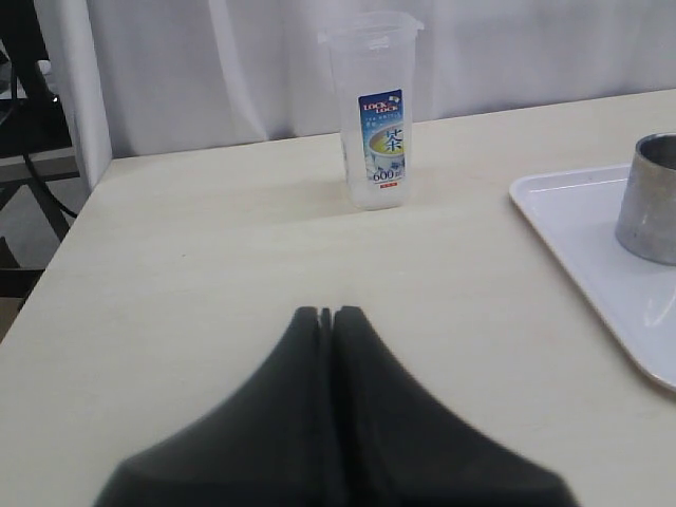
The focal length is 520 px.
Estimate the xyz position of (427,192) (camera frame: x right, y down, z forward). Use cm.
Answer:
(9.3, -3.8, 52.8)

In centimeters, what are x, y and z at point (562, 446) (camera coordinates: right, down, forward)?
(12.4, 11.8, 28.7)

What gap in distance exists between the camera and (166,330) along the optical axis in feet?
1.300

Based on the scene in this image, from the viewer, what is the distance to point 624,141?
58.0 centimetres

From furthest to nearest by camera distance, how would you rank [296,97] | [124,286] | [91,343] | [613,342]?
[296,97] > [124,286] > [91,343] > [613,342]

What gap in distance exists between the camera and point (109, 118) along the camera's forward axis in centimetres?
64.2

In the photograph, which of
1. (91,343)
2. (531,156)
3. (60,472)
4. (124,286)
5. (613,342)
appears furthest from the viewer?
(531,156)

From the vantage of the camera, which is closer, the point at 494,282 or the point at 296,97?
the point at 494,282

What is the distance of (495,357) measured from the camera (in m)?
0.343

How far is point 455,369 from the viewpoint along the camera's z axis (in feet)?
1.109

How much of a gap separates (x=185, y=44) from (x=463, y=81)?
1.118ft

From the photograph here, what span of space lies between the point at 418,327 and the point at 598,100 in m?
0.481

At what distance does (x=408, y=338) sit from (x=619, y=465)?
14.1cm

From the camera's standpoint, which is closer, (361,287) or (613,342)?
(613,342)

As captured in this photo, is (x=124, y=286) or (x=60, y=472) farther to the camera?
(x=124, y=286)

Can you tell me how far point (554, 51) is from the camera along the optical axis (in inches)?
25.78

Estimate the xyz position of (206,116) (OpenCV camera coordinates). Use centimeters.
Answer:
(-16.1, -14.0, 64.7)

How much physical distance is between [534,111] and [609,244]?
0.981 ft

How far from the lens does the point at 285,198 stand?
0.548 meters

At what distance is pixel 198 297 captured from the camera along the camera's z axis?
42.5 centimetres

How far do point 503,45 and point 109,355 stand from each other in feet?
1.819

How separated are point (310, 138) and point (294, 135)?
0.94 inches

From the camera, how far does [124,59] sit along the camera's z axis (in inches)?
23.73
